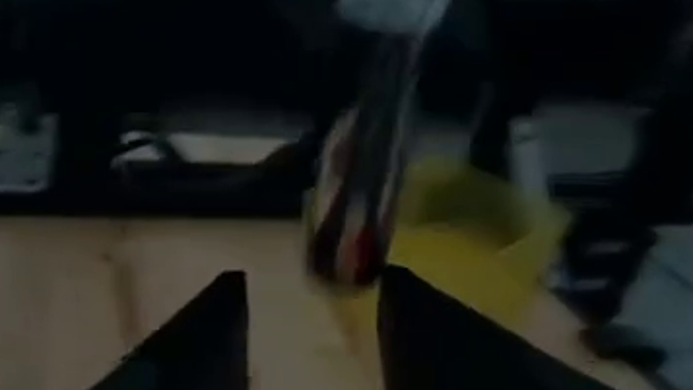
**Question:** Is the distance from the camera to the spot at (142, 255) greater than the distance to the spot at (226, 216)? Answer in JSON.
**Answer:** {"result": false}

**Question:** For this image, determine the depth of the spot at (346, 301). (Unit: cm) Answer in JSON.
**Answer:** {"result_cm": 44.6}

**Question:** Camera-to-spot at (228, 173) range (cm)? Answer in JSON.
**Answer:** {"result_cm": 54.1}

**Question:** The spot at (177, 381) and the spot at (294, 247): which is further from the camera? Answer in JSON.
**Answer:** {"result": "spot at (294, 247)"}

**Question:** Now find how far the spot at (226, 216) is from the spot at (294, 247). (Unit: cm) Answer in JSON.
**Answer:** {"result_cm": 6.5}

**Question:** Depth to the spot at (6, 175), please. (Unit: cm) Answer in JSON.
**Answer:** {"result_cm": 45.1}

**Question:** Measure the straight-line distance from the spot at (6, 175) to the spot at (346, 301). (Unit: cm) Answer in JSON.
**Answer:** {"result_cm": 27.4}

